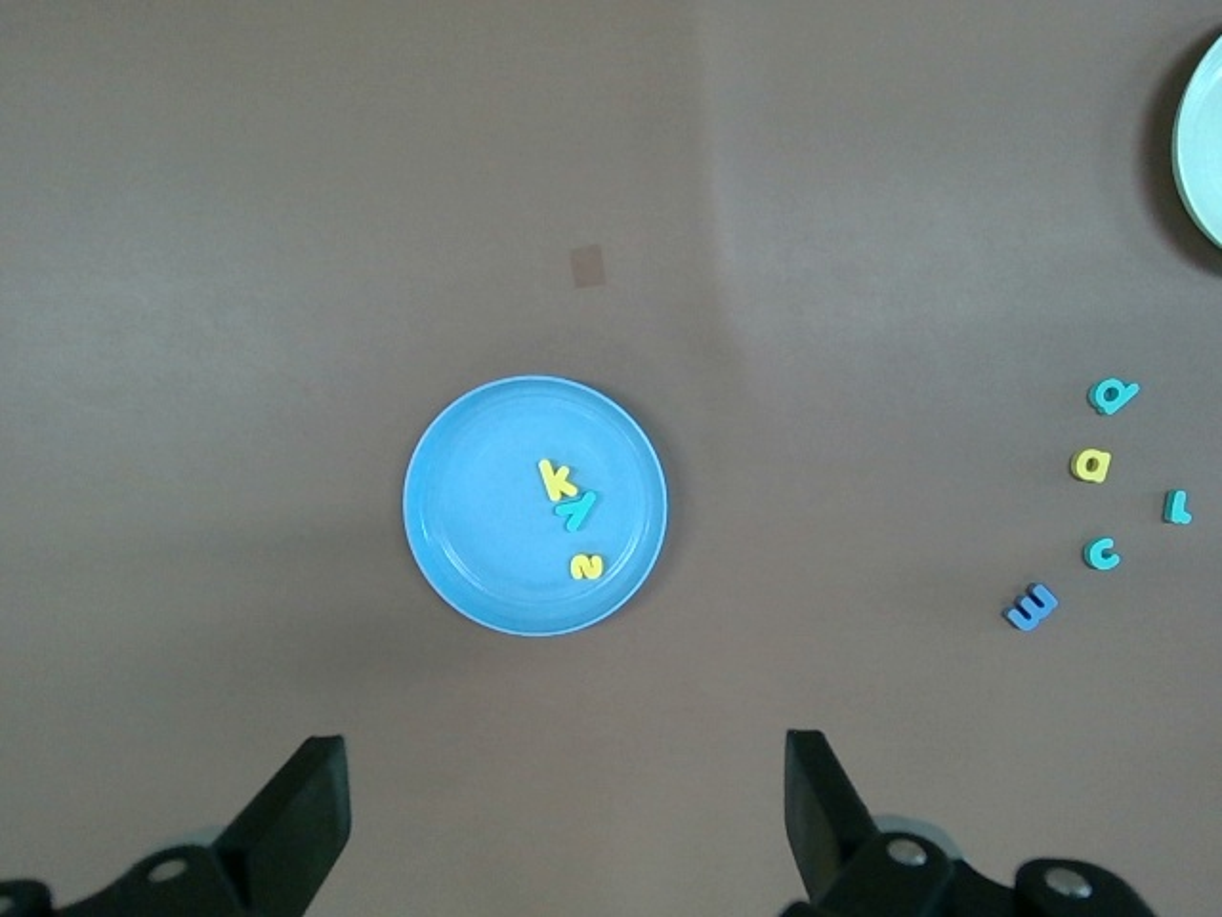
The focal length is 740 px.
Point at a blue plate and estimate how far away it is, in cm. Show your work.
Location: (489, 539)
Edges: (403, 506), (665, 506)
Apparent size = 665 - 403 = 262 px
Physical size ≈ 19.7 cm
Distance from the camera = focal length · physical size / apparent size = 740 · 19.7 / 262 = 55.6 cm
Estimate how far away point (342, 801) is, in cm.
15.0
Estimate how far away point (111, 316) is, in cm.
56.1
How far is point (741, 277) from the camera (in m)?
0.559
